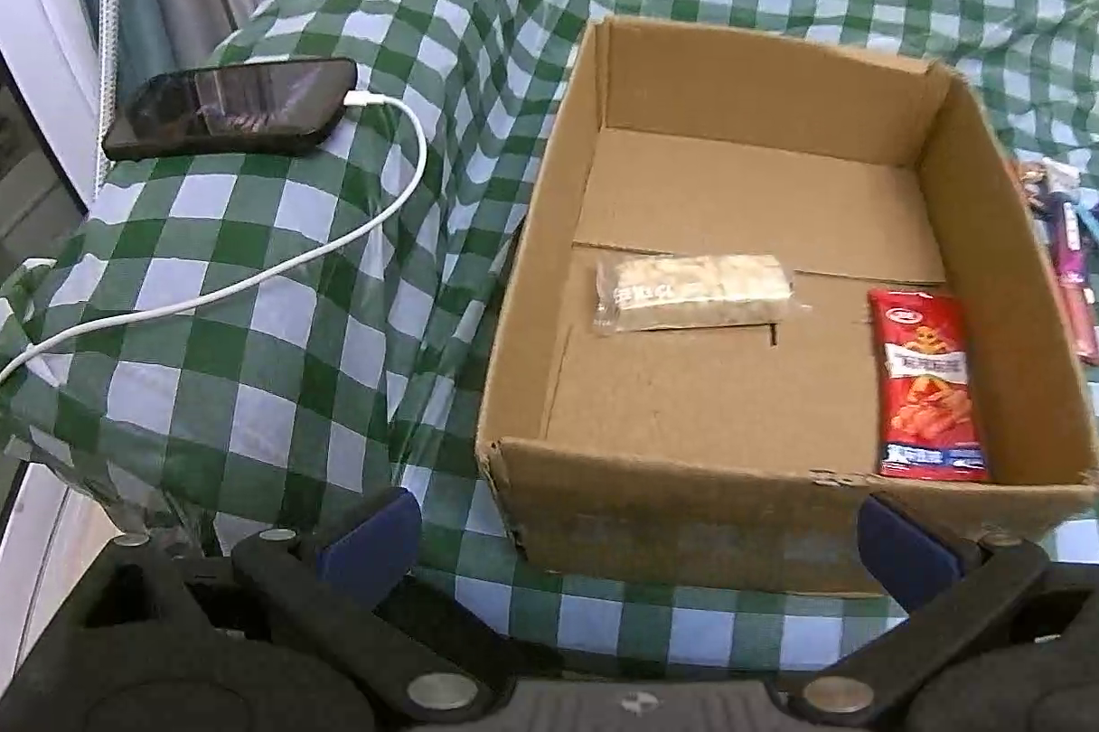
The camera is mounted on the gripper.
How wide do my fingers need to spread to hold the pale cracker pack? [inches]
1.7 inches.
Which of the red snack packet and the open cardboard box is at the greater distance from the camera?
The red snack packet.
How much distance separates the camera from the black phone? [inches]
12.0 inches.
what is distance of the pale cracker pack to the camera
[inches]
15.2 inches.
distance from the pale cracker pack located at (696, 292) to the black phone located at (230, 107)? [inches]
11.4 inches.
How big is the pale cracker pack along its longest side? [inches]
4.5 inches.
